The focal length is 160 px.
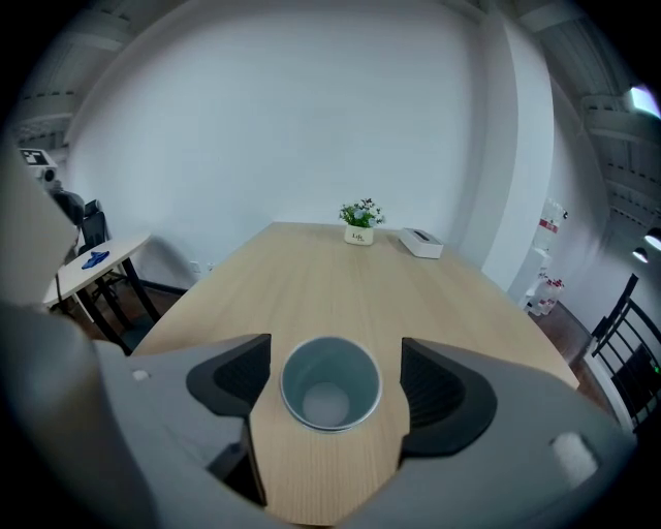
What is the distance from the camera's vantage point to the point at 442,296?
1.280ft

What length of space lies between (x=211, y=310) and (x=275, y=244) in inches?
14.71

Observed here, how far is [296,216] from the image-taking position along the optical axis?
89.3cm

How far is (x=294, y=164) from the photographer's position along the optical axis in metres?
0.75

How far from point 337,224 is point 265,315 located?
70.9 centimetres

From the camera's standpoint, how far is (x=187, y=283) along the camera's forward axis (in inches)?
45.56

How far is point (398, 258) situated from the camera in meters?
0.57

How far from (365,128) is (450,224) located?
0.80 m

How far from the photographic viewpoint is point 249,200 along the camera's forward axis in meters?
0.84

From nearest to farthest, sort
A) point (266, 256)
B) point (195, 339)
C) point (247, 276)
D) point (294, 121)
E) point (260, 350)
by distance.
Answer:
1. point (260, 350)
2. point (195, 339)
3. point (247, 276)
4. point (266, 256)
5. point (294, 121)

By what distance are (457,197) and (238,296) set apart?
1217mm

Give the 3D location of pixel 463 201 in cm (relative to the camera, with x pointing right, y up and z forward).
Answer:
(84.9, 39.4, 79.8)

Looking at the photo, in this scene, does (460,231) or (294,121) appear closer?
(294,121)

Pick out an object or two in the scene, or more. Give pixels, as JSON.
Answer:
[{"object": "cup", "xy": [332, 402]}]

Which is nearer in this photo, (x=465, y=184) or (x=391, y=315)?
(x=391, y=315)

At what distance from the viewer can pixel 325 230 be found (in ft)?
2.60

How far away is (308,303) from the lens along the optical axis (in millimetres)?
349

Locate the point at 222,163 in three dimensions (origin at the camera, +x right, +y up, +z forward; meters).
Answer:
(-0.653, 0.591, 0.725)
